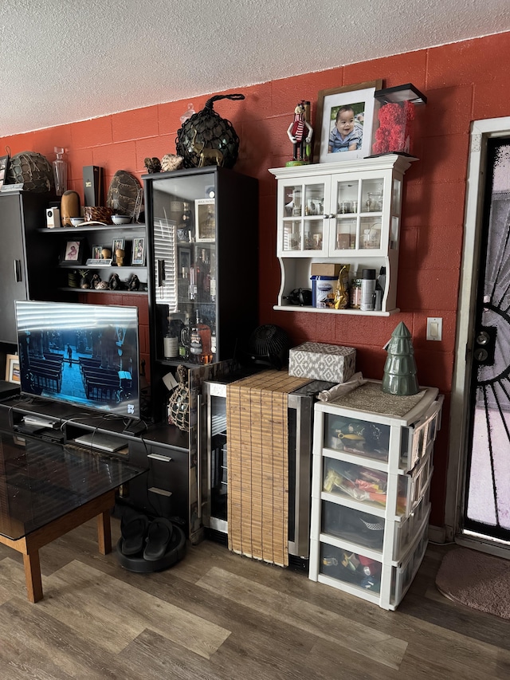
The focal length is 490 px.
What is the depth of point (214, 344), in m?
2.588
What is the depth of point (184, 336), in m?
2.715
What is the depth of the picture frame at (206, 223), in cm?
252.9
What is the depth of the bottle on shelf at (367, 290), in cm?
228.3
